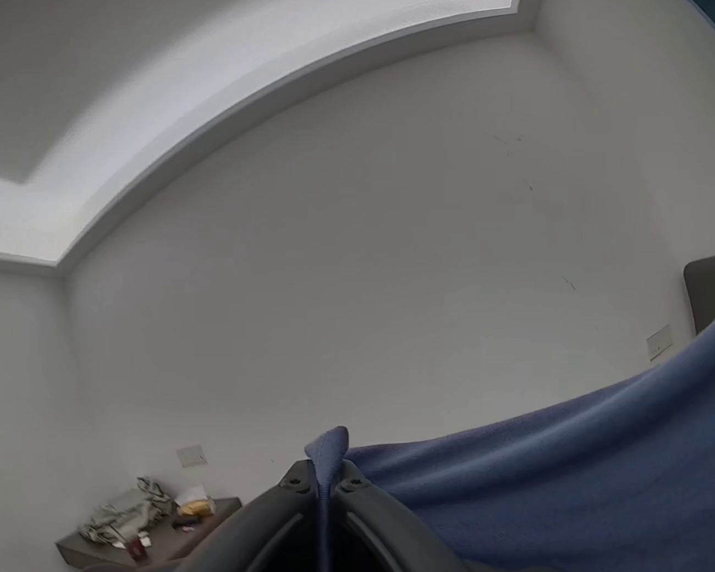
nearer the camera, the spot at pixel (545,179) or the spot at pixel (154,368) ... spot at pixel (545,179)
farther from lens, the spot at pixel (502,308) or the spot at pixel (369,86) ... spot at pixel (369,86)
the spot at pixel (500,257) camera range (millimeters) ... 1098
point-to-point distance the spot at pixel (369,86)–the spot at pixel (478,339) (millimeters) ... 1188
camera range to the spot at pixel (309,295) (millimeters) ... 1195
